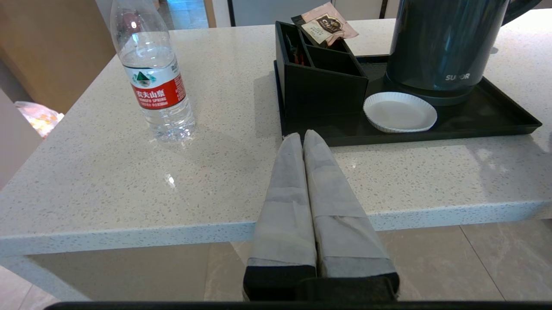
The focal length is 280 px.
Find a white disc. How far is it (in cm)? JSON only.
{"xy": [400, 111], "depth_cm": 43.8}
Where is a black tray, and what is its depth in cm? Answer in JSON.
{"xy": [509, 113], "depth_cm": 42.8}
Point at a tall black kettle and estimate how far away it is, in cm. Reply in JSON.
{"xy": [435, 43], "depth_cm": 39.5}
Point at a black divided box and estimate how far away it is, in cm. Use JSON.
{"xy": [321, 72], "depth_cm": 38.1}
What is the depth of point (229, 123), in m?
0.436
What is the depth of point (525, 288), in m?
1.141
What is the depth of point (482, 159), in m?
0.367
